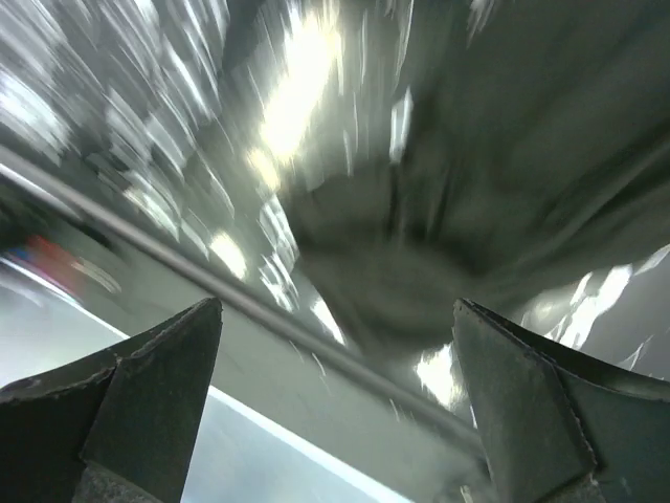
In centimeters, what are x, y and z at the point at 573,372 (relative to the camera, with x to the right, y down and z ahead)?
(4.7, 2.3, 8.1)

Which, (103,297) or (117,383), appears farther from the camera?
(103,297)

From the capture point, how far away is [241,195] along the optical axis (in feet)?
1.046

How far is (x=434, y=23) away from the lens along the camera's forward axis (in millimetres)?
227

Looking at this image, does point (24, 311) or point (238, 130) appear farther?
point (24, 311)

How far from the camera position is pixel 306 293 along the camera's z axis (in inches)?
13.81

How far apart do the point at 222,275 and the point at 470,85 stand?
25.1cm

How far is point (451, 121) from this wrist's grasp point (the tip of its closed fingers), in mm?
156

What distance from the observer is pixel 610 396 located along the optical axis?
65 mm

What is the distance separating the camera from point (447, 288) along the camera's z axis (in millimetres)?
311

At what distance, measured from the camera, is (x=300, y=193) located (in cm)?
30.4

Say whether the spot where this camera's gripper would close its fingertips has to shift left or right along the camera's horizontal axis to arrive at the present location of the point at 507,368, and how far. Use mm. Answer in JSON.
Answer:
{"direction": "right", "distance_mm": 44}

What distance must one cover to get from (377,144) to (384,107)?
0.078 feet

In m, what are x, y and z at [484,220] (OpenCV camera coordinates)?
(0.093, -0.023, 0.263)

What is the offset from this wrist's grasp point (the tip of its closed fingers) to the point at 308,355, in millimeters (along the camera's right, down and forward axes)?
(-27, 75, 237)

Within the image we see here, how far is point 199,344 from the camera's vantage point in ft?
0.423

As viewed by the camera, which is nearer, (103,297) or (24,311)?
(103,297)

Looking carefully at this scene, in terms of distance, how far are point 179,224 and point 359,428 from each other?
0.265 m

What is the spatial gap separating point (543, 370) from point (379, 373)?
0.304 metres

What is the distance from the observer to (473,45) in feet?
0.739

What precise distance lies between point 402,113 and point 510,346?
19.1 cm

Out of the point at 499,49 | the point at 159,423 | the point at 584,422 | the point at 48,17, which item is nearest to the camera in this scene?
the point at 584,422

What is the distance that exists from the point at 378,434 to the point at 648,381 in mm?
375

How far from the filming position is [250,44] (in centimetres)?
26.0

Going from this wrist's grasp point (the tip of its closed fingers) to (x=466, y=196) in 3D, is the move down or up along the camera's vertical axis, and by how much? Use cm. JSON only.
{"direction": "up", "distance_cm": 5.7}

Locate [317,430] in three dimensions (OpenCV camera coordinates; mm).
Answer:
(-23, 185, 435)

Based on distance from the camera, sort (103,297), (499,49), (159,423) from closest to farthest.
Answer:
1. (159,423)
2. (499,49)
3. (103,297)
